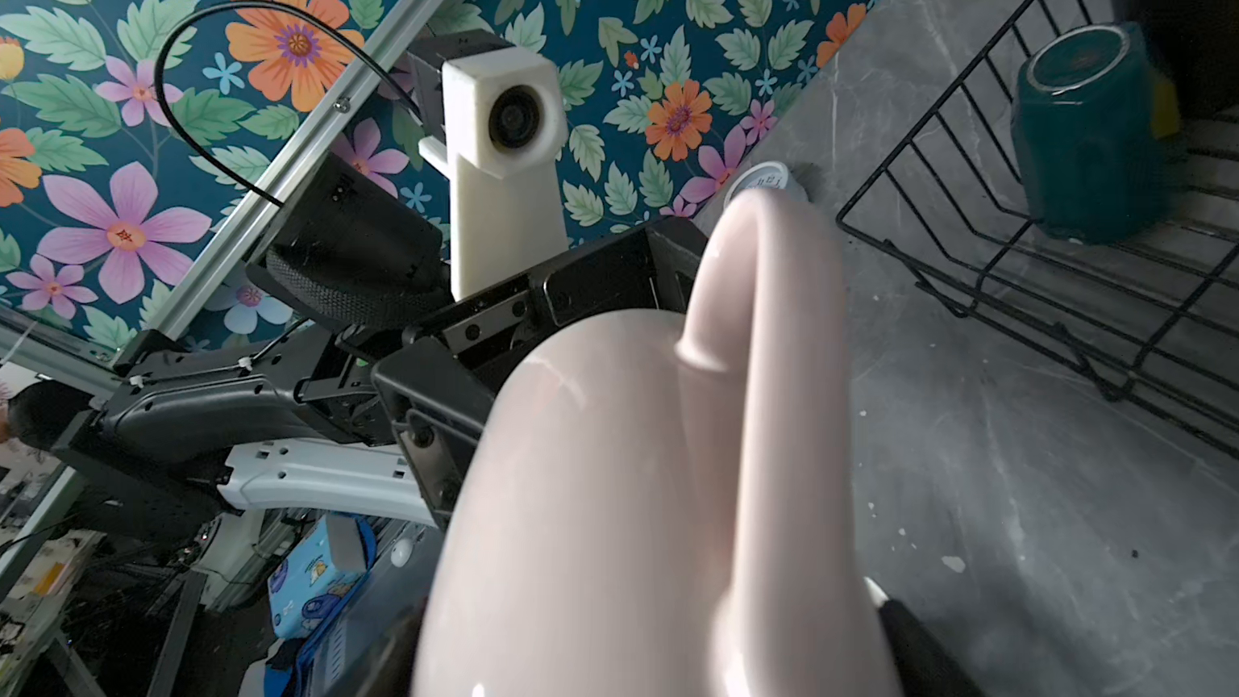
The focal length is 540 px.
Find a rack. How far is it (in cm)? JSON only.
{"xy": [1220, 322], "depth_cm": 32.0}
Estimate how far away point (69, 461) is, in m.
0.350
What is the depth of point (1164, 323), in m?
0.338
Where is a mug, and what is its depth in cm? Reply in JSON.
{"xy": [1096, 110], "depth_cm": 30.0}
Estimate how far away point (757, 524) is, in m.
0.061
